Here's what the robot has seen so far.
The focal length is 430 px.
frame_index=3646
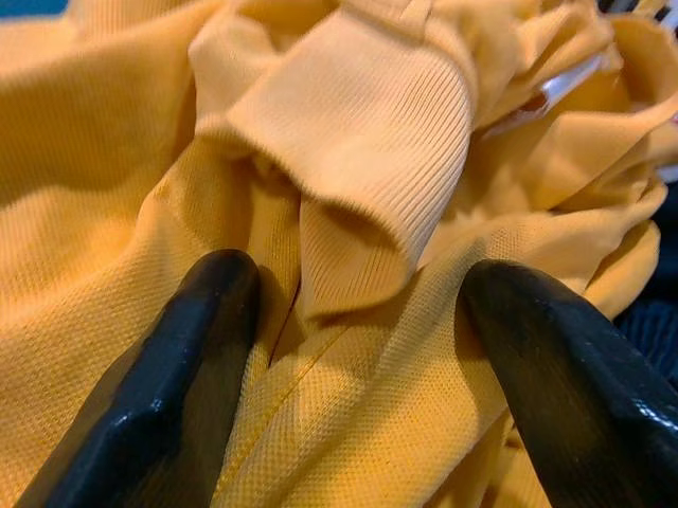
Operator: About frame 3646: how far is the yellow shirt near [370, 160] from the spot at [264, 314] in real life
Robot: 4.4 centimeters
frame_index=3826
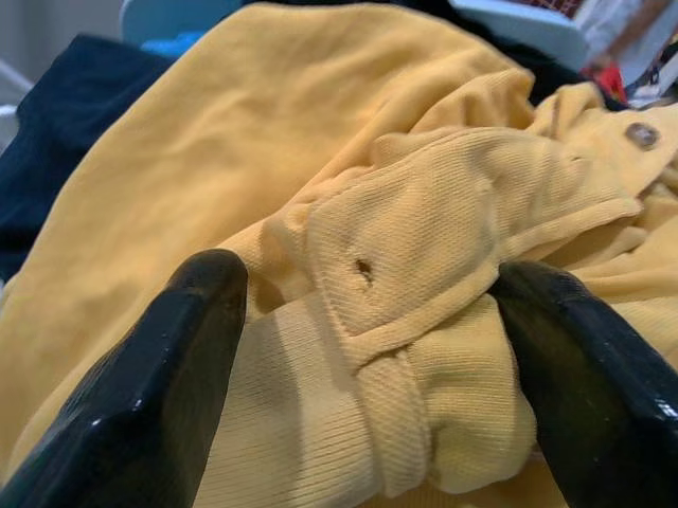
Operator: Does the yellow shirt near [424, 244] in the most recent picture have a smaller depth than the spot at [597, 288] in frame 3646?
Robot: yes
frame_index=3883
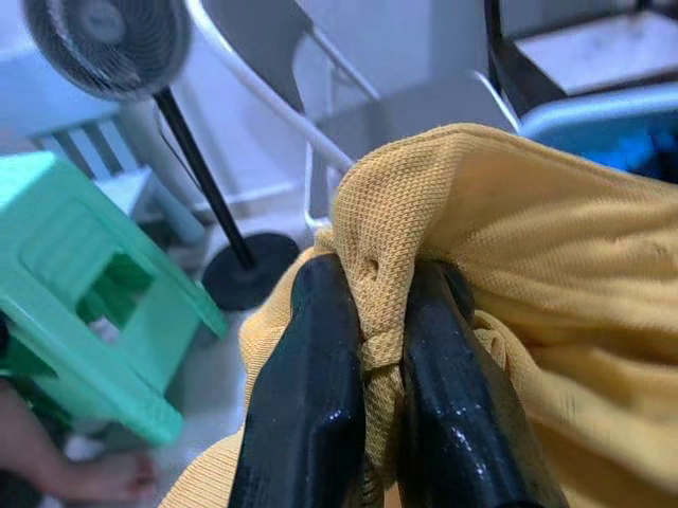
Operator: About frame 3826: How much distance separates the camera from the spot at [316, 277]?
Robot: 9.2 centimeters
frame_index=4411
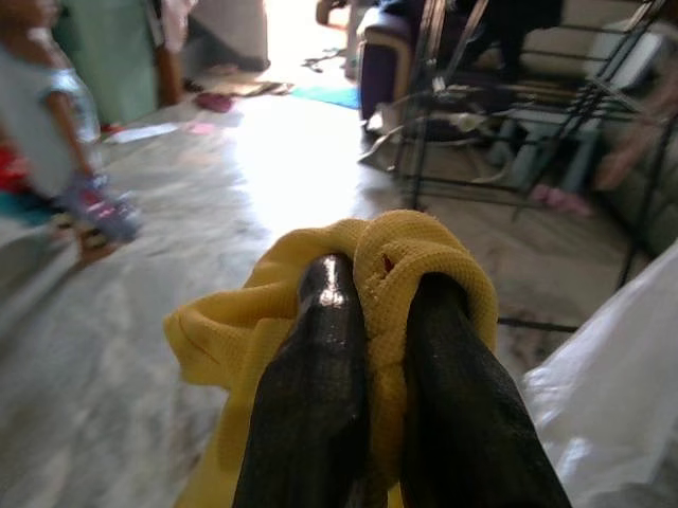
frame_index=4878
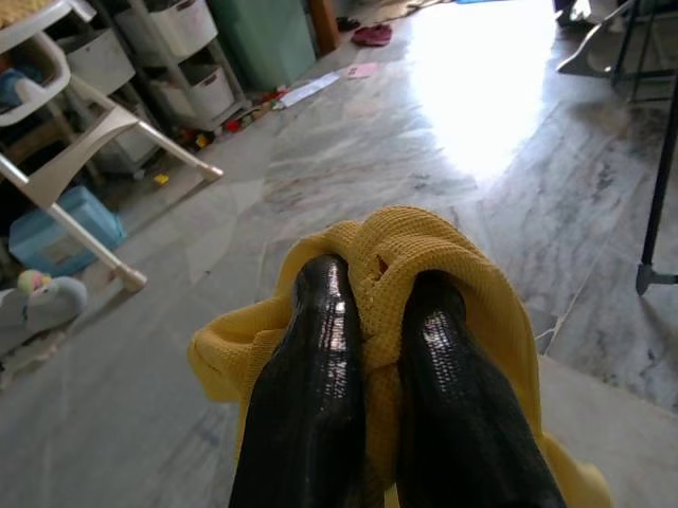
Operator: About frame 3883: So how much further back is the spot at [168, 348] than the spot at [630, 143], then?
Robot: 64.3 centimeters
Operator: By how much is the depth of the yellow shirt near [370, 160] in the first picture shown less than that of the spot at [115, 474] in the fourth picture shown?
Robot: 72.8 centimeters
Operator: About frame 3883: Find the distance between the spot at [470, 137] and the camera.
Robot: 8.7 centimeters
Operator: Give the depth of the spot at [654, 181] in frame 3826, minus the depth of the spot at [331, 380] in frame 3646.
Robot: 6.0 centimeters
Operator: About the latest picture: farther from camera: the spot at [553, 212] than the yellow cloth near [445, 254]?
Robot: yes
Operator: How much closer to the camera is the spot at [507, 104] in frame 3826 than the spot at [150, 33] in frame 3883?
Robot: 61.2 centimeters
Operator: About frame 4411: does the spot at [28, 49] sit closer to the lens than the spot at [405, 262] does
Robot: no
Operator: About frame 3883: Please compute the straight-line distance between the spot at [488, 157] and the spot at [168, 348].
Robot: 96.5 centimeters
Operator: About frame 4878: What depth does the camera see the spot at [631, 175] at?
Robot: 106.2 centimeters
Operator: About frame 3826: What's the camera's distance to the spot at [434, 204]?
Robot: 9.0 centimeters
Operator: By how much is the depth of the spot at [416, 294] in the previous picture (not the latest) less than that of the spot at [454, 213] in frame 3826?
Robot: 2.3 centimeters
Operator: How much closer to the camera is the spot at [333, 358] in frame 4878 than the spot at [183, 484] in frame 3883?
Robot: 4.6 centimeters
